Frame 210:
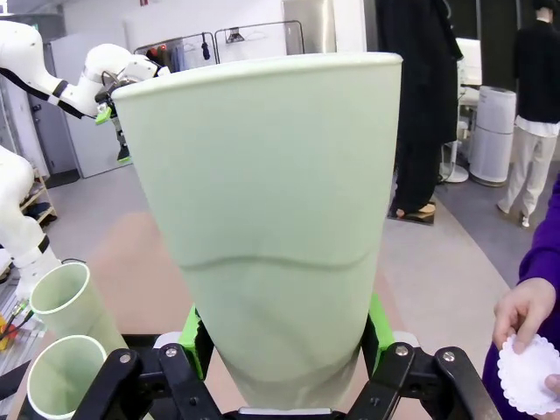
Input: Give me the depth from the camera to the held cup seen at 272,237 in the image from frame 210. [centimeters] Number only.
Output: 7.0
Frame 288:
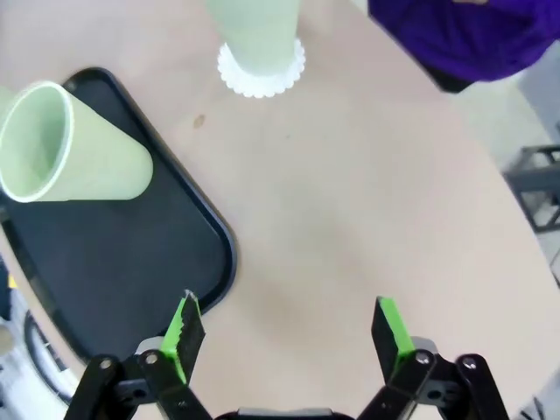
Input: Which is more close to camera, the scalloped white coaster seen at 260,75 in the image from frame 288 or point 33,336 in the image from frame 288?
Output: scalloped white coaster seen at 260,75 in the image from frame 288
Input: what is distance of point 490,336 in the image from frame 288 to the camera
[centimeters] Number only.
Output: 31.3
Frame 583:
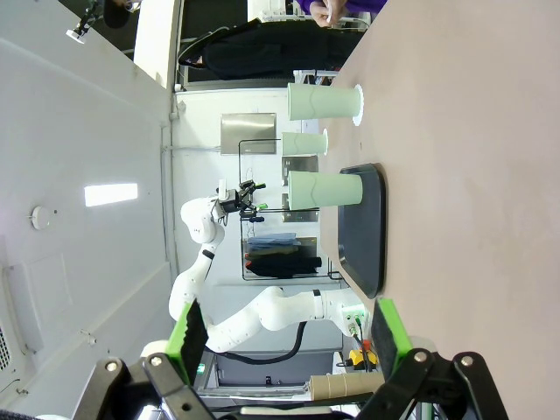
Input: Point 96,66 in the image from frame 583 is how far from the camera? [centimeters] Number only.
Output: 215.4
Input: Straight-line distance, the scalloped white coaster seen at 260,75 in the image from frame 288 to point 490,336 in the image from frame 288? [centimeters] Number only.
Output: 40.6
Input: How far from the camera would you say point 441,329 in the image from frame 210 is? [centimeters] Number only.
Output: 128.0
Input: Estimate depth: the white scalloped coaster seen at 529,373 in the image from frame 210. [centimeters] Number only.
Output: 22.5
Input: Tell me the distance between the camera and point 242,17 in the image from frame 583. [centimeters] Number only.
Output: 374.5
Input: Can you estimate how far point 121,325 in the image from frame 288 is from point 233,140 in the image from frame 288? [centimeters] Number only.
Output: 24.4
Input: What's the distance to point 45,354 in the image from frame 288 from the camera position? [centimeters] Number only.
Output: 47.4
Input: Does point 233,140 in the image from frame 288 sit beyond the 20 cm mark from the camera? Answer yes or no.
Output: Yes.
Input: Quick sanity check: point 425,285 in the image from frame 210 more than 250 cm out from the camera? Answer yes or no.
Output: No.
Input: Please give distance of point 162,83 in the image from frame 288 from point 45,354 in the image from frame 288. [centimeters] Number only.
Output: 57.7
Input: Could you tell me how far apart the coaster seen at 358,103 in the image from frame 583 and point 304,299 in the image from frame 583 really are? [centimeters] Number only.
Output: 70.6
